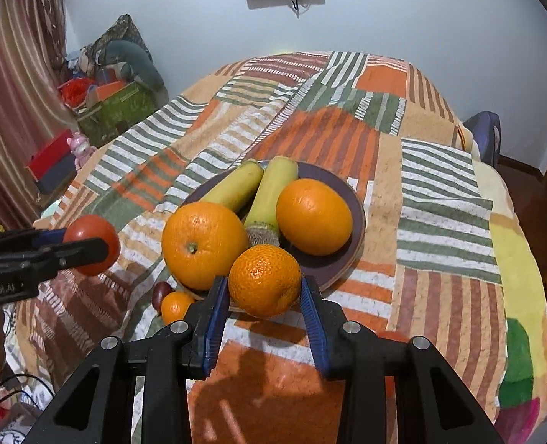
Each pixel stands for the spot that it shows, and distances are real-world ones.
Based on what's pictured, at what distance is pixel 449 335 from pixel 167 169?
0.41m

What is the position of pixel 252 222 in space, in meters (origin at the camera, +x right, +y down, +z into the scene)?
(-0.017, 0.001, 0.193)

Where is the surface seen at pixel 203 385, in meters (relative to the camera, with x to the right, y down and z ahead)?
(-0.046, 0.112, 0.129)

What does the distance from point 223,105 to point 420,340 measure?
0.51 meters

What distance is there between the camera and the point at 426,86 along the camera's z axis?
43.5 cm

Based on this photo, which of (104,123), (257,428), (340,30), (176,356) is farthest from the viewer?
(104,123)

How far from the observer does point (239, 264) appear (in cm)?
11.3

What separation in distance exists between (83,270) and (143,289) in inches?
2.78

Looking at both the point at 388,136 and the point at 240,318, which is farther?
the point at 388,136

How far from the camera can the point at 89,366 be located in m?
0.05

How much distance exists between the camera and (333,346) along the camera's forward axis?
2.79 inches

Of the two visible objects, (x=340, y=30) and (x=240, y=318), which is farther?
(x=340, y=30)

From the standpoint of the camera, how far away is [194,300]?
167 mm

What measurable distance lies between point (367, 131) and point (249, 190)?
232 millimetres

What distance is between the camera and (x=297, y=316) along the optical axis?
0.540ft

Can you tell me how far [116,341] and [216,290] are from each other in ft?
0.17

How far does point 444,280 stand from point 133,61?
69.43 inches

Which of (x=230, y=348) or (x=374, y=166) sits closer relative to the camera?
(x=230, y=348)

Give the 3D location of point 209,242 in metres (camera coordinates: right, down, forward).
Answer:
(-0.042, 0.014, 0.152)

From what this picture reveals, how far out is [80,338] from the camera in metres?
0.15

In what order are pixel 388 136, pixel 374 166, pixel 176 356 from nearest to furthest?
pixel 176 356, pixel 374 166, pixel 388 136

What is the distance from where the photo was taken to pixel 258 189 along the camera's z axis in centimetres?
22.9

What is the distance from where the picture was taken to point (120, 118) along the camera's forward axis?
1150 millimetres
